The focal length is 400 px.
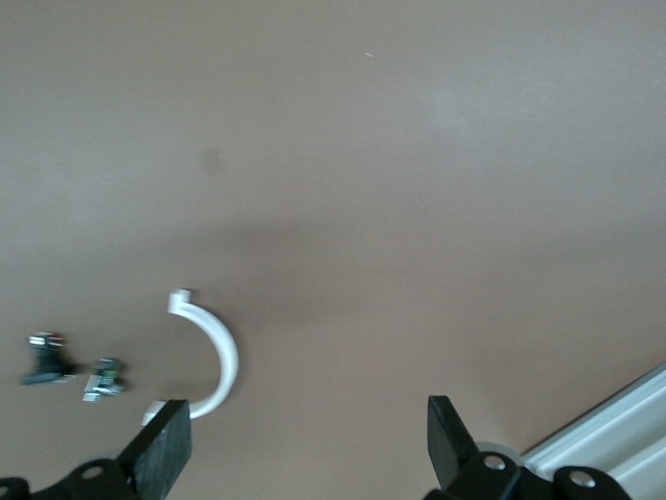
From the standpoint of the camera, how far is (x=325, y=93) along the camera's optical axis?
1.494ft

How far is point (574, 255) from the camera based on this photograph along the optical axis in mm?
486

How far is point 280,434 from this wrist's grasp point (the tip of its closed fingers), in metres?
0.437

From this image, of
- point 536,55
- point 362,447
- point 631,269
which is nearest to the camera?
point 536,55

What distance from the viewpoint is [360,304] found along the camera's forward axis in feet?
1.670

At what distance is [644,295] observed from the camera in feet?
1.620

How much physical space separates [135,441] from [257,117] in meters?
0.406

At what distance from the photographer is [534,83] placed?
17.57 inches

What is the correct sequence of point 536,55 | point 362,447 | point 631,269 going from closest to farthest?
point 536,55
point 631,269
point 362,447

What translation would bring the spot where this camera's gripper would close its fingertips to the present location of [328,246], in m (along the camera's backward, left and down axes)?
(-0.330, -0.001, -0.072)

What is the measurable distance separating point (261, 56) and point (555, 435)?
0.605 metres

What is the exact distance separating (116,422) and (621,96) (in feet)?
2.483

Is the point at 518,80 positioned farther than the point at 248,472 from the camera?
No

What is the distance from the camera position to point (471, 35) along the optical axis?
438mm

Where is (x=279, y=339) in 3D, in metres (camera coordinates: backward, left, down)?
(-0.523, 0.074, 0.109)

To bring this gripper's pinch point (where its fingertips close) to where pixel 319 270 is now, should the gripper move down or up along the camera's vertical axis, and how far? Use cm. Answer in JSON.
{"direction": "up", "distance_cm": 4.3}

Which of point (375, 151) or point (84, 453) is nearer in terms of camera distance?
point (375, 151)

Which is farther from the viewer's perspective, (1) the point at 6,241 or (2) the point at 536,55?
(1) the point at 6,241

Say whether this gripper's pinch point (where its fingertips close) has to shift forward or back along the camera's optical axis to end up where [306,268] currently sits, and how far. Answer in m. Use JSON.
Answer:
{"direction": "forward", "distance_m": 0.337}

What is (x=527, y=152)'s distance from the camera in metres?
0.462

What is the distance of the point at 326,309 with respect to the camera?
512mm

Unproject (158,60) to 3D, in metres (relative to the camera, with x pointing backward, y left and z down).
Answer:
(-0.453, 0.201, -0.219)

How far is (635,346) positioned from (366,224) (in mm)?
377

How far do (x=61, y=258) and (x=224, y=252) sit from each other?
210mm

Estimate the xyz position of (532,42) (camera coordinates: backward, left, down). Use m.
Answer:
(-0.437, -0.214, -0.232)

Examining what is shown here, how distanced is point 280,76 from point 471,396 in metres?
0.464

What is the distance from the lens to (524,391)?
0.527m
